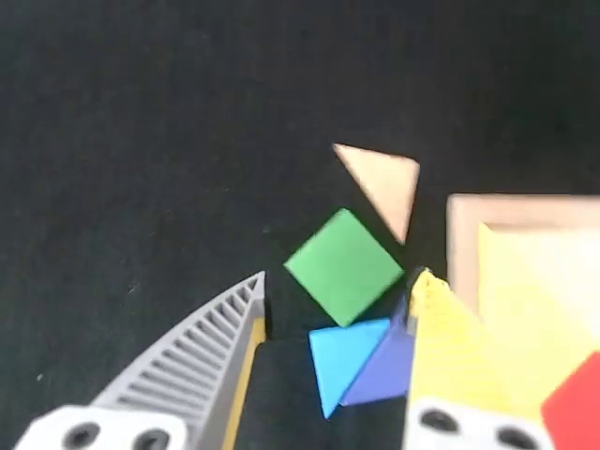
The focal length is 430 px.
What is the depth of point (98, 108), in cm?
18.4
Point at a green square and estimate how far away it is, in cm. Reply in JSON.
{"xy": [344, 267], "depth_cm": 17.6}
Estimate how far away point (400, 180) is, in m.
0.180
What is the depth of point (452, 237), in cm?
17.8
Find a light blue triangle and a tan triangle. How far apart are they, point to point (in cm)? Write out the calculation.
Light blue triangle: pixel (339, 360), depth ≈ 17.7 cm
Tan triangle: pixel (384, 183), depth ≈ 17.9 cm
Offset across the image ≈ 7.6 cm
Depth offset = 17.9 − 17.7 = 0.2 cm
Total distance = √(offset across the image² + depth offset²) = √(7.6² + 0.2²) = 7.6 cm
